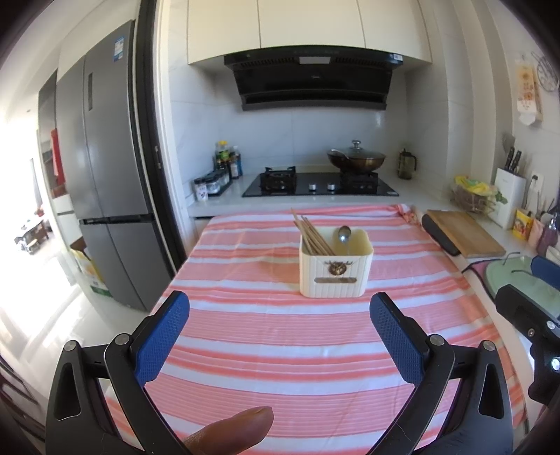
How much further away from here is the metal spoon seen at (344, 233) than the cream ribbed plastic utensil holder seen at (336, 268)? (Unit: cm)
The metal spoon seen at (344, 233) is farther by 8.8 cm.
Tell me how far into the scene the pink-and-white striped tablecloth seen at (280, 350) sits, measured from the camera. (Unit: cm)
Somewhere near 36.7 cm.
The pink-and-white striped tablecloth seen at (280, 350) and pixel (179, 213): distance? (Unit: cm)
Around 74.6 cm.
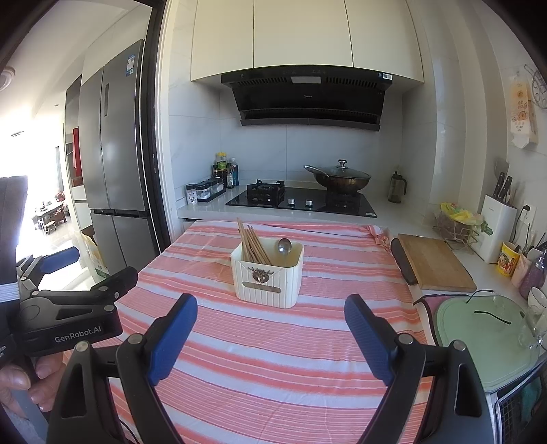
How much further away from here is the metal spoon seen at (284, 246) than the pink-and-white striped tablecloth seen at (274, 348)? (Unit: cm)
The metal spoon seen at (284, 246) is farther by 16.2 cm.
Tell me how far into the scene the gas hob seen at (301, 202) sits, measured from the camera. (Unit: cm)
Somewhere near 105.9 cm.
The pink-and-white striped tablecloth seen at (274, 348) and the cream utensil holder seen at (267, 273): distance? (Unit: cm)
Around 16.3 cm.
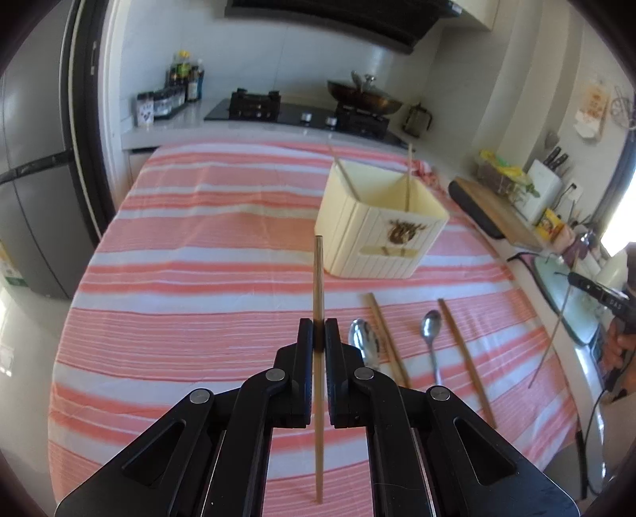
How much further away from here is pixel (208, 95) than the holder seen at (377, 230)? (Unit: cm)
Pixel (208, 95) is farther by 58.1 cm.
Tell me how far into the scene pixel (313, 235) sits, measured from the camera. (Unit: cm)
Somewhere near 40.1 cm.
The holder seen at (377, 230) and pixel (281, 57): distance? (Unit: cm)
Around 106.8 cm.
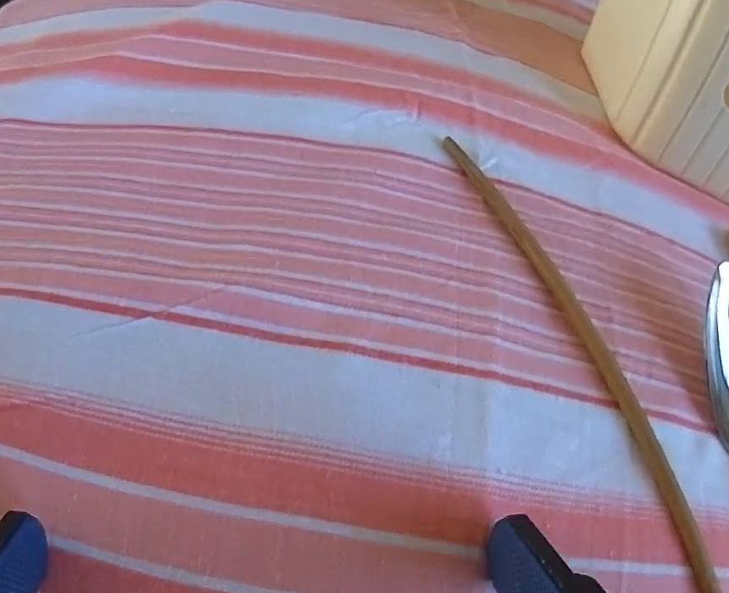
How much further away from here is pixel (637, 309) than the striped cloth seen at (186, 284)? (Unit: cm)
Pixel (637, 309) is farther by 2.6 cm.
Tell me how far into the scene pixel (208, 122) sits, measured from the camera. (Unit: cm)
Somewhere near 17.6 cm.
Pixel (208, 122) and pixel (505, 230): distance? (Unit: cm)
Around 10.9 cm.
